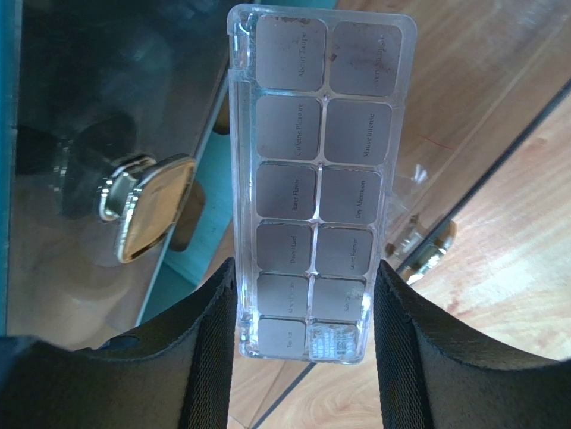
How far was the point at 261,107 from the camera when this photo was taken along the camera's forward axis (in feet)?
0.353

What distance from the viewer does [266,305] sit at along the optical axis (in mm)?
144

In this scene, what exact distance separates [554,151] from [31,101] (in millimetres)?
203

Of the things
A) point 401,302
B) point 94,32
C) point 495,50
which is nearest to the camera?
point 94,32

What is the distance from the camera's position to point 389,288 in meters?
0.111

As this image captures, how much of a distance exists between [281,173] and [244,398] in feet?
1.019

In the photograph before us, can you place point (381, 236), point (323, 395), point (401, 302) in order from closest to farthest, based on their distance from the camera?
point (401, 302)
point (381, 236)
point (323, 395)

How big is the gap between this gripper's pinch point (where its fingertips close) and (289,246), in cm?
2.1

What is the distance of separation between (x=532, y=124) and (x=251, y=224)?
0.144 meters

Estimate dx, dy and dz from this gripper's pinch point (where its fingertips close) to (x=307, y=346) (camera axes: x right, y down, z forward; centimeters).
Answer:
(-0.1, 3.1, 0.1)

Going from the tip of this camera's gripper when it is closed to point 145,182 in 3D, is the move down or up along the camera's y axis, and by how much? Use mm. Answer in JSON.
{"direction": "up", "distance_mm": 29}

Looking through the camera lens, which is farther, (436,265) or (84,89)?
(436,265)

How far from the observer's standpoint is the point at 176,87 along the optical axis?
114 millimetres

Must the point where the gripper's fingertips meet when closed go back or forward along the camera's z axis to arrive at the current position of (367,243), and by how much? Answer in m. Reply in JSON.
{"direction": "back", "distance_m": 0.019}

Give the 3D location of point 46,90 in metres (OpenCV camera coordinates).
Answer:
(-0.046, -0.024, 0.078)

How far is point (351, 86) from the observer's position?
0.344 ft

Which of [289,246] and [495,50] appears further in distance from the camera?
[495,50]

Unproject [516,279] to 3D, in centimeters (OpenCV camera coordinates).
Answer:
(13.1, 3.7, 20.8)

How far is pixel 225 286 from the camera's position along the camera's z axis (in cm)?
11.4

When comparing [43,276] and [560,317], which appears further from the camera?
[560,317]

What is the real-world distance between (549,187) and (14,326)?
226 millimetres

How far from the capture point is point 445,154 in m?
0.198

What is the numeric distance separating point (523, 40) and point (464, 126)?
0.044m

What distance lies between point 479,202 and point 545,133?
0.046 meters

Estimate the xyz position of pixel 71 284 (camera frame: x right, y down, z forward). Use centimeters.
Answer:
(-7.2, 2.4, 13.5)

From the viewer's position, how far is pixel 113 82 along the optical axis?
0.296 feet

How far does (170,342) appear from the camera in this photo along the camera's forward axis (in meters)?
0.074
